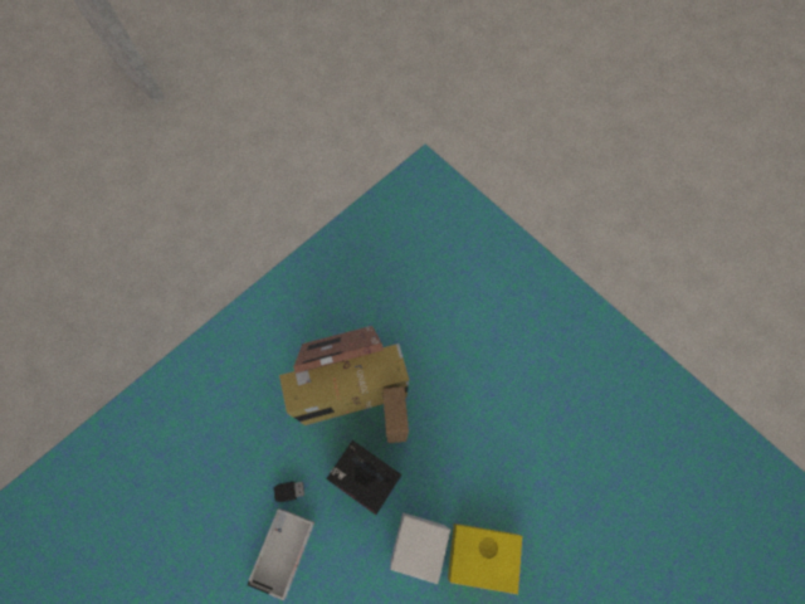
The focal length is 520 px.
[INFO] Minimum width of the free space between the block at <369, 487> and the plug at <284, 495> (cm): 2.8
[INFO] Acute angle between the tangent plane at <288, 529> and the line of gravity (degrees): 90
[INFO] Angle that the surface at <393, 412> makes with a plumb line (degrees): 90
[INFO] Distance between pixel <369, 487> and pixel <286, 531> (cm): 10.2
